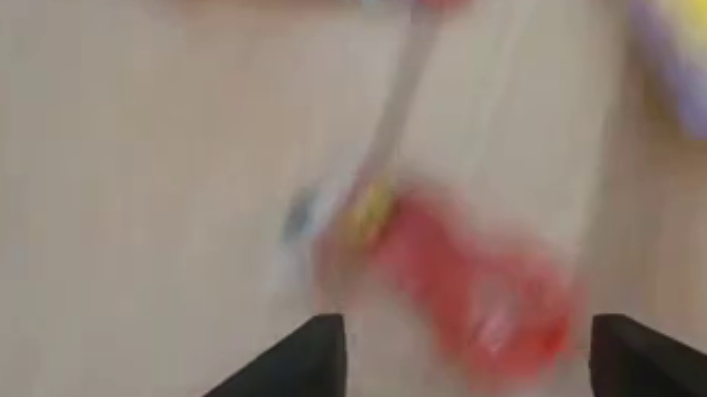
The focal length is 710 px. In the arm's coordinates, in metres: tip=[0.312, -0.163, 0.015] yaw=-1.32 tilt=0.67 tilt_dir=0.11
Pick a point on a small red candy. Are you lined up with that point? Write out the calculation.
Small red candy: at (462, 281)
Going straight down, the gripper lands at: (439, 373)
Offset right in the picture ~ 0.005 m
Offset up in the picture ~ 0.018 m
Picture right, in the arm's axes = (cos(yaw), sin(yaw)) = (cos(-1.32), sin(-1.32)) = (0.248, -0.969)
Picture up, in the arm's axes = (-sin(yaw), cos(yaw)) = (0.969, 0.248)
Move = offset right * picture right + offset up * picture up = 0.005 * (0.248, -0.969) + 0.018 * (0.969, 0.248) = (0.019, 0.000) m
Target = tip + move = (0.312, -0.163) + (0.019, 0.000) = (0.331, -0.163) m
Distance to move = sqrt(0.019**2 + 0.000**2) = 0.019 m
Lined up (within 0.02 m)? 0.019 < 0.02, so yes
